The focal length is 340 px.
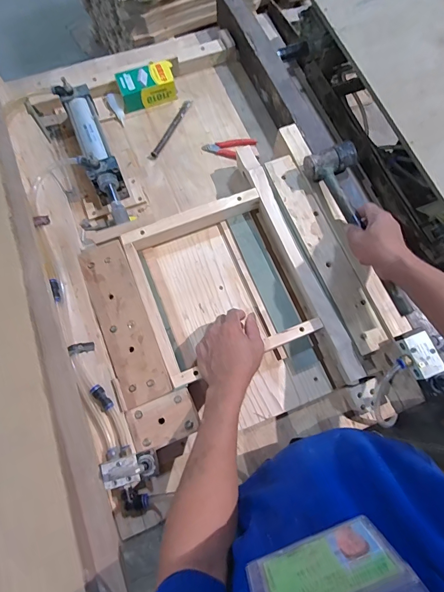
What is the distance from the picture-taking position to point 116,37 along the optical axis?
126.7cm

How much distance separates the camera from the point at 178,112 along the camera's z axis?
785 millimetres

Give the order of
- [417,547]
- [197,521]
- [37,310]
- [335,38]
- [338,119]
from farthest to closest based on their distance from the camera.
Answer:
[338,119]
[335,38]
[37,310]
[197,521]
[417,547]

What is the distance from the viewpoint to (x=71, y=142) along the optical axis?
748 millimetres

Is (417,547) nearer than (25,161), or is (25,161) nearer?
(417,547)

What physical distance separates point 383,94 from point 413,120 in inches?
3.01

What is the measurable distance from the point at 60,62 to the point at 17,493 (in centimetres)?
188.6

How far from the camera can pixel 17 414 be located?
0.436 m

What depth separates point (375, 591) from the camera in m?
0.208

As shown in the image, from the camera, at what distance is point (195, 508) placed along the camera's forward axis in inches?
14.82

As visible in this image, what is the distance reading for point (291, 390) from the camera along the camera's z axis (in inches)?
23.85

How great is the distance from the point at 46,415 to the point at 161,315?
24.8cm

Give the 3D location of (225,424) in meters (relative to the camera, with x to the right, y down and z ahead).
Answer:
(0.004, 0.171, 0.459)

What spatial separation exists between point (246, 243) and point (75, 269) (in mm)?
316

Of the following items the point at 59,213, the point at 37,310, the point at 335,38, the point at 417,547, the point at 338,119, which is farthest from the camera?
the point at 338,119

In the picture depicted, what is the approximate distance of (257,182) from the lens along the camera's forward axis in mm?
658

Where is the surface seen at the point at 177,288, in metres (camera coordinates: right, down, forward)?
(-0.085, -0.014, 0.655)

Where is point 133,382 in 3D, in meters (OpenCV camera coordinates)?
(-0.141, 0.138, 0.549)

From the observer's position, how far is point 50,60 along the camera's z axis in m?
1.633

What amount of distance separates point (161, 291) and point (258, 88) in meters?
0.526

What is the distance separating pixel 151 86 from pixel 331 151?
16.62 inches

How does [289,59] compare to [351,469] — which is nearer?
[351,469]

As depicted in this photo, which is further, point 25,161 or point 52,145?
point 52,145
